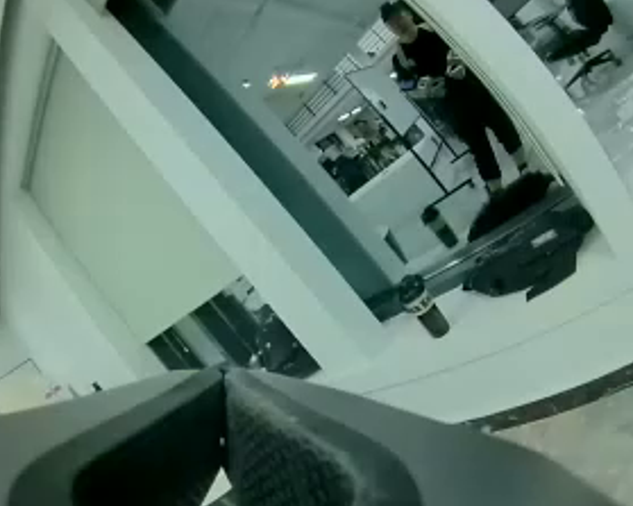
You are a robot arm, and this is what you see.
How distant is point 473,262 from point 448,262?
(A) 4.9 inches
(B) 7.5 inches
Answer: (A)
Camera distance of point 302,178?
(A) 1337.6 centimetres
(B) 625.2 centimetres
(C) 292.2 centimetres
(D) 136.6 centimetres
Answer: (D)
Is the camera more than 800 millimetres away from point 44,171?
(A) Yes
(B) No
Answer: (A)
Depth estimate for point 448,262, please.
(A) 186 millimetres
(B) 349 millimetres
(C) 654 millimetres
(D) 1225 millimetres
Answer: (D)
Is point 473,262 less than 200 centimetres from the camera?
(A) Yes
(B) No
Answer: (A)
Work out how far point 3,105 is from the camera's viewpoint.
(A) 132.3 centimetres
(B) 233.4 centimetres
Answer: (A)
